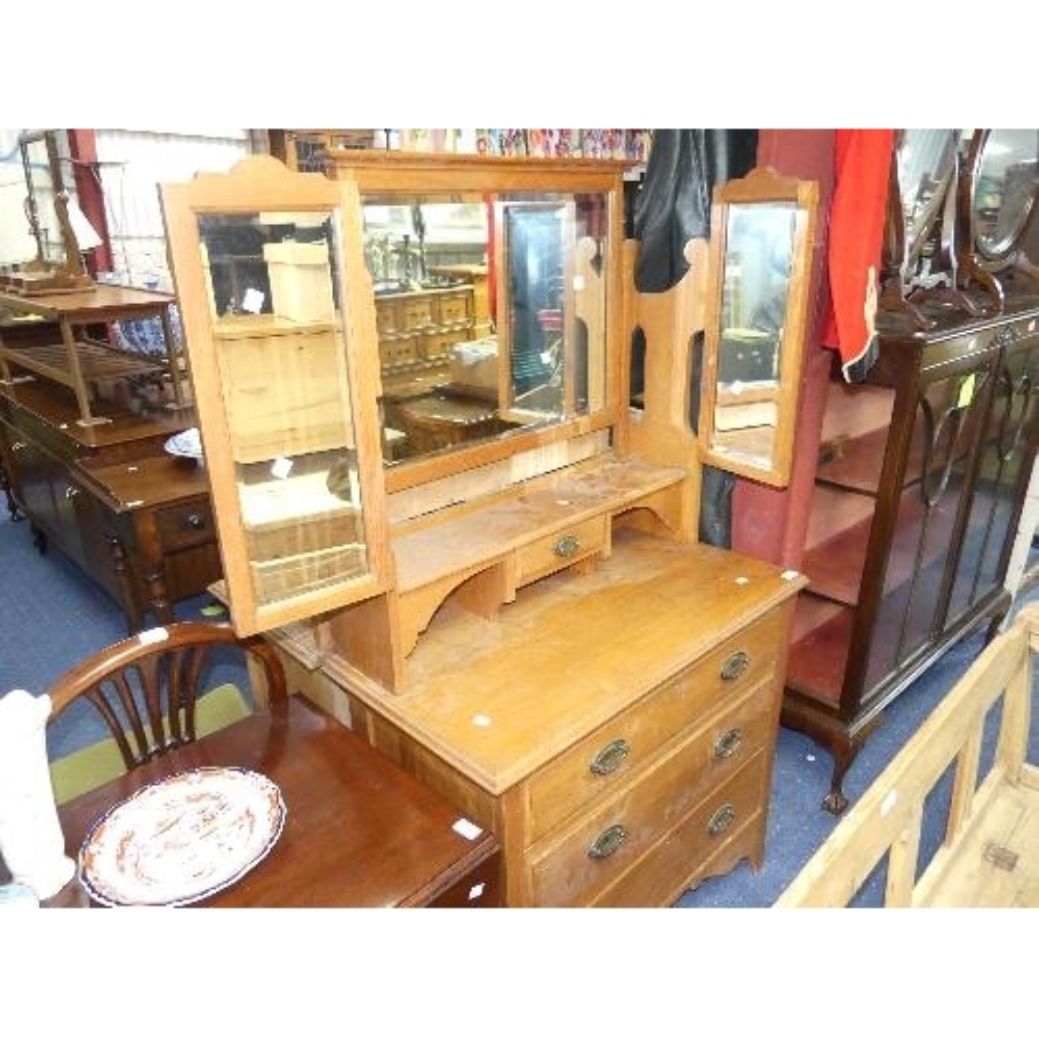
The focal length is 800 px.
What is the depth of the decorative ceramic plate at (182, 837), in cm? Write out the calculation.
Edges: (83, 887), (280, 789)
Physical size: about 33.2 cm
Size in the image = sqrt((280 - 83)^2 + (887 - 789)^2) = 220 px
Distance from the camera = focal length * physical size / size in the image = 800 * 33.2 / 220 = 120.7 cm
